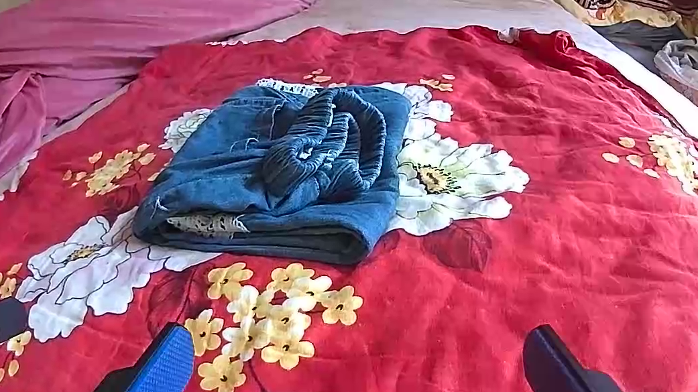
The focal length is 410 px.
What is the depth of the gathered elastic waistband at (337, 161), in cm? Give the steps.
Real span ≈ 7.7 cm
Edges: (291, 124), (369, 187)
Span in the image = √((369 − 291)² + (187 − 124)²) = 100 px
Distance from the camera = focal length × real span ÷ span in the image = 410 × 7.7 ÷ 100 = 31.6 cm
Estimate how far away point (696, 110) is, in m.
0.451
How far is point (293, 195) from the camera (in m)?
0.285
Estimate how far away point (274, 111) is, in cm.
33.8
